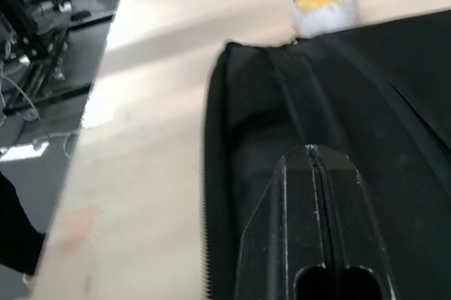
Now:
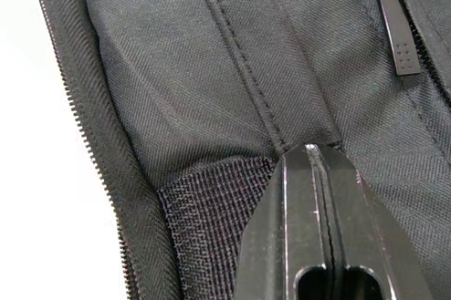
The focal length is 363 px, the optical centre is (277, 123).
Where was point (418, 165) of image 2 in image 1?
out of view
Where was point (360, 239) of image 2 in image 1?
on the gripper
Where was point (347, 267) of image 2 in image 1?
on the gripper
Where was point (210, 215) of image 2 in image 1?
out of view
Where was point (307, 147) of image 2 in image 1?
on the gripper
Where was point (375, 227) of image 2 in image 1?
on the gripper
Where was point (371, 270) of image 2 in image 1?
on the gripper
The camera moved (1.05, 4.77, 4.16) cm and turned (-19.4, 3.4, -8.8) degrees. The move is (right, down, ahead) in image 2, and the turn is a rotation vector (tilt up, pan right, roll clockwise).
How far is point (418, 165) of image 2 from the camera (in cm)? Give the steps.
Same point in image 1: out of view, so can't triangulate
Depth by eye ≈ 10.0 cm
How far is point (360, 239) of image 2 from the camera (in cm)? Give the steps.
Same point in image 1: it moves with the camera, so can't triangulate
Depth by eye ≈ 6.2 cm
